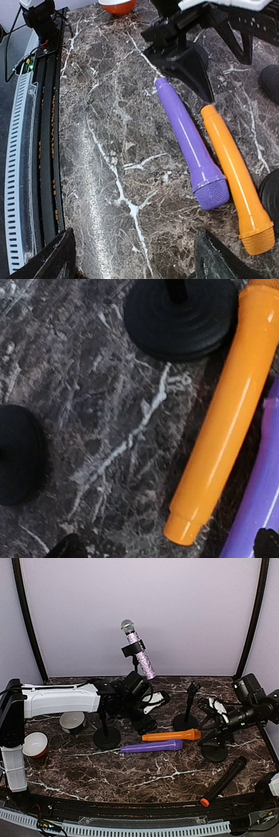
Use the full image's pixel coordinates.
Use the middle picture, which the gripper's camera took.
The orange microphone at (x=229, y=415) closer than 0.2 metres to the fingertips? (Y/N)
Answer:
Y
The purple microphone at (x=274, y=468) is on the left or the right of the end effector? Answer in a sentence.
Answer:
The purple microphone at (x=274, y=468) is positioned to the gripper's right.
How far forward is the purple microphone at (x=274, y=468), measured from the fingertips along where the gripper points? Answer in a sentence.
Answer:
Projected onto the approach axis, the distance from the fingertips to the purple microphone at (x=274, y=468) comes to 7.2 centimetres.
